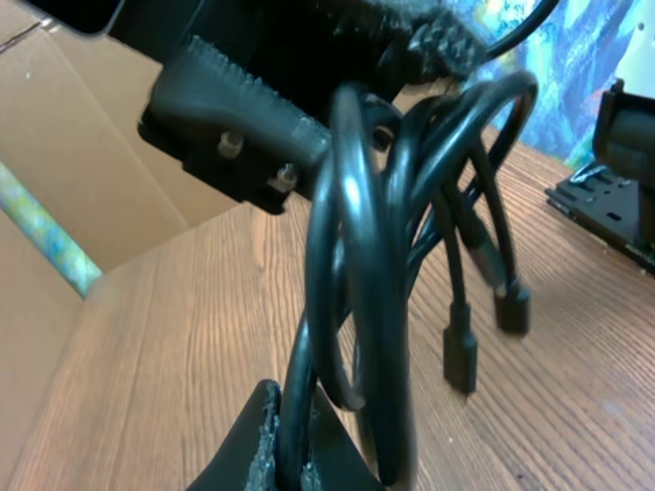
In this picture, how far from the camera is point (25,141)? It's 747 mm away.
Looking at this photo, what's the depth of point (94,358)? 667 mm.
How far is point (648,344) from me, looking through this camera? Close to 368 mm.
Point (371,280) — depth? Depth: 71 mm.
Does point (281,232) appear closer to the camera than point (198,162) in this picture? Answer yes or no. no
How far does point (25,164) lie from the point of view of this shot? About 766 mm.
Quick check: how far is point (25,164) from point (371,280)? They're about 904 mm apart.
